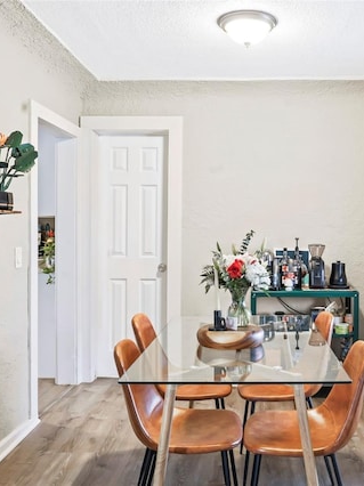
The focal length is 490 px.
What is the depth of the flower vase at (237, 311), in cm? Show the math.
Edges: (242, 293), (242, 326)
True span ≈ 16.6 cm
Span in the image = 326 − 293 = 33 px
Depth = focal length × true span ÷ span in the image = 490 × 16.6 ÷ 33 = 246.5 cm
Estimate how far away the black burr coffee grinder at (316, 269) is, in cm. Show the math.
Edges: (316, 243), (317, 288)
True span ≈ 35.4 cm
Span in the image = √((317 − 316)² + (288 − 243)²) = 45 px
Depth = focal length × true span ÷ span in the image = 490 × 35.4 ÷ 45 = 385.5 cm
